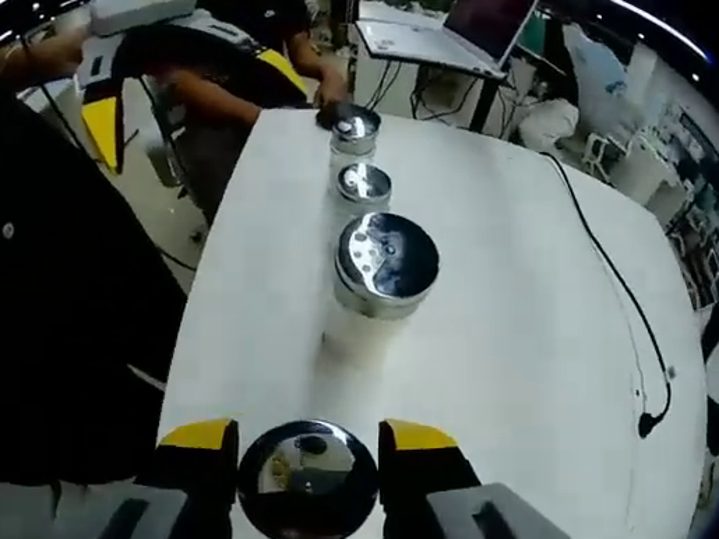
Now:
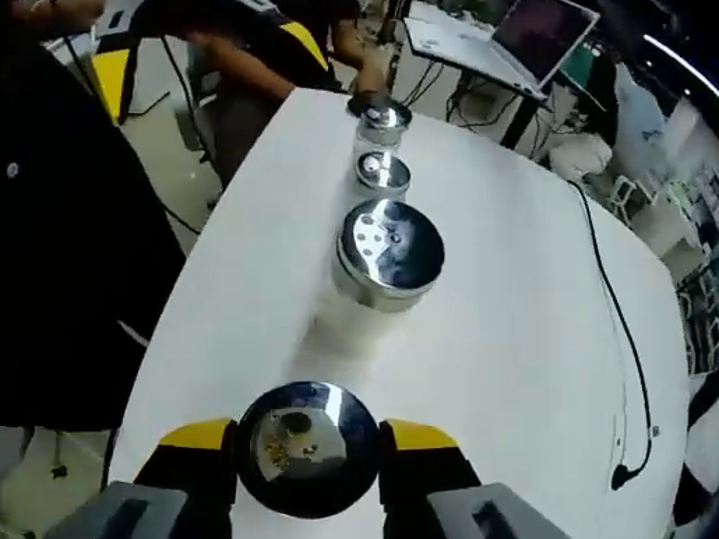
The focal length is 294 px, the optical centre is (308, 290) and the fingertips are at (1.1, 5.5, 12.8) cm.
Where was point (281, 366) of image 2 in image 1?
[293, 383]
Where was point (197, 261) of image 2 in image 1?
[198, 298]
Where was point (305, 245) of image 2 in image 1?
[299, 267]
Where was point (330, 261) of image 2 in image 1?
[330, 280]
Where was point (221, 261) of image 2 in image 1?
[221, 296]
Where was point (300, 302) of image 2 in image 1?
[304, 324]
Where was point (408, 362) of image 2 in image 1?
[418, 368]
